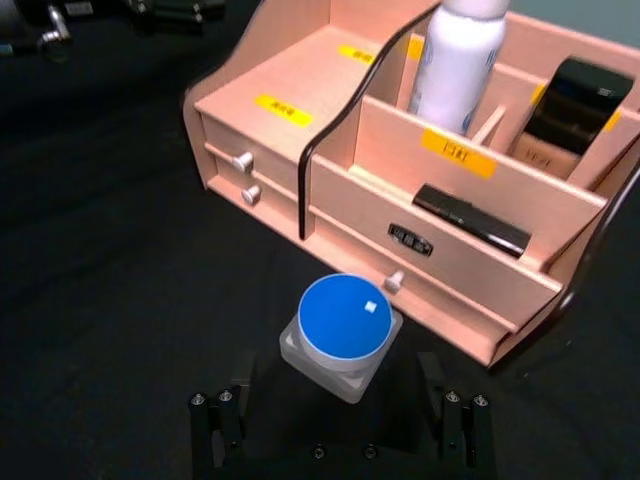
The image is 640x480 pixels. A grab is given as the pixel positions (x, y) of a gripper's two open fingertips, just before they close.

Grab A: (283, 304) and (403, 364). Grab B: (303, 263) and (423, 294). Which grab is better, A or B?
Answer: A

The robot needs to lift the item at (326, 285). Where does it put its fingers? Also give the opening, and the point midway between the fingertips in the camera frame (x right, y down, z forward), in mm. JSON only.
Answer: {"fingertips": [[267, 322], [401, 349]], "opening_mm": 85, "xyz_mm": [10, 60, 246]}

